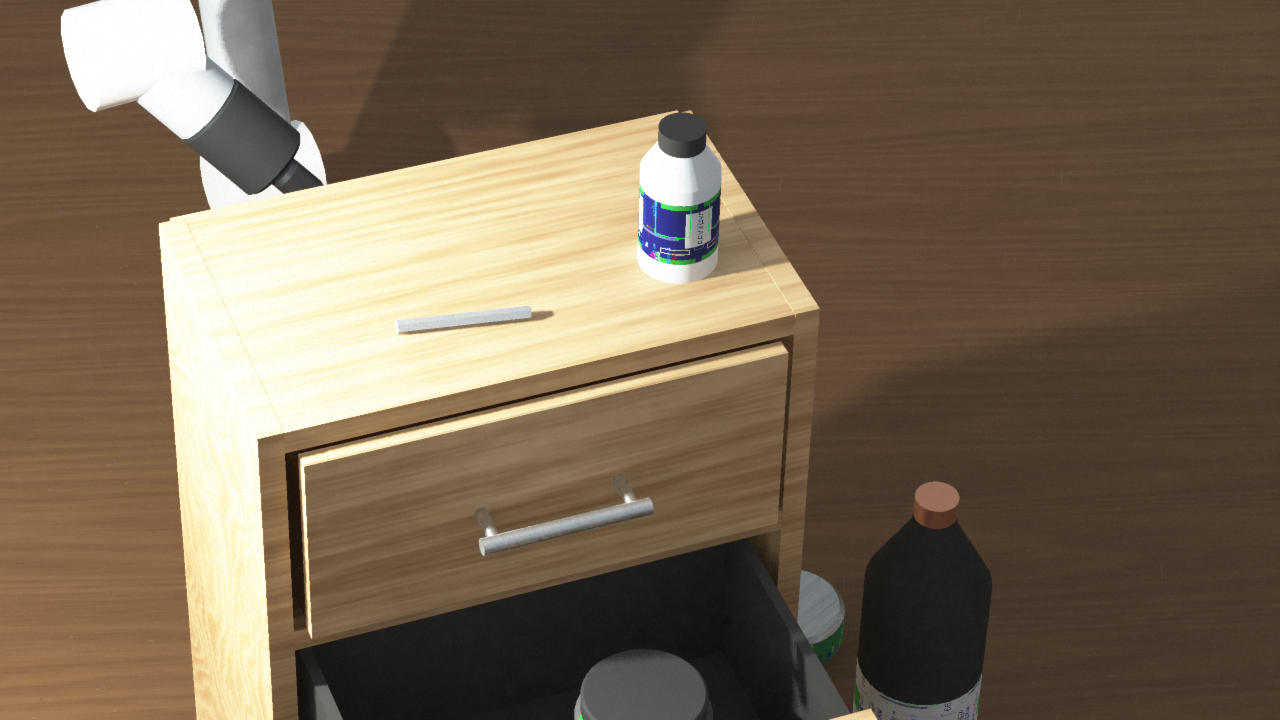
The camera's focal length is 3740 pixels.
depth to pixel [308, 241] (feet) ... 8
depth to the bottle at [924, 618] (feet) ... 8
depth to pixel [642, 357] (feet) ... 8
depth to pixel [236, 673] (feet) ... 8
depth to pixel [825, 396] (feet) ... 10
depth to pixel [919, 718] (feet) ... 9
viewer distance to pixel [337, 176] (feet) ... 11
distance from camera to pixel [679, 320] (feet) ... 8
